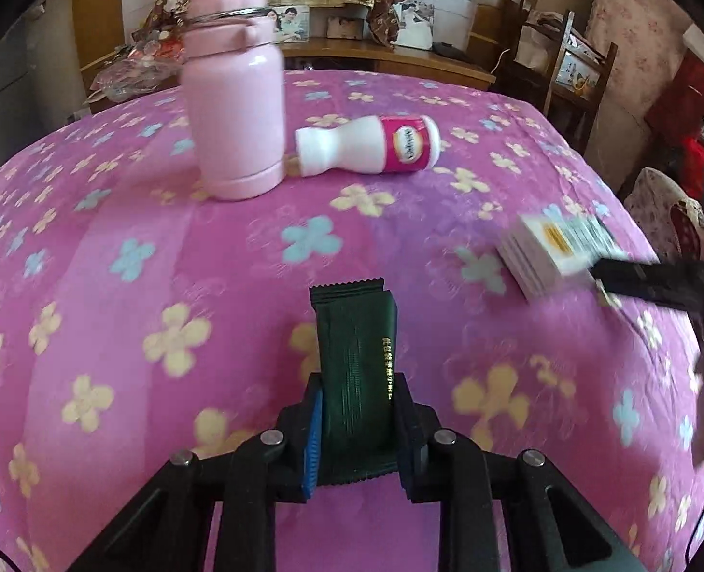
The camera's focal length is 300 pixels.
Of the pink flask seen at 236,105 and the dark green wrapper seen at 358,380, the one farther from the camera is the pink flask.
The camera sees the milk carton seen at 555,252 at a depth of 14.6 centimeters.
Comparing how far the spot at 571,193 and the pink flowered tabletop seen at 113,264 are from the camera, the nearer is the pink flowered tabletop seen at 113,264.
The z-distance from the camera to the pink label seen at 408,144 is 20.1 centimeters.
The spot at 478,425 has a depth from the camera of 12.3 centimeters.
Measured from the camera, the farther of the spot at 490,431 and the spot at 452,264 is the spot at 452,264.
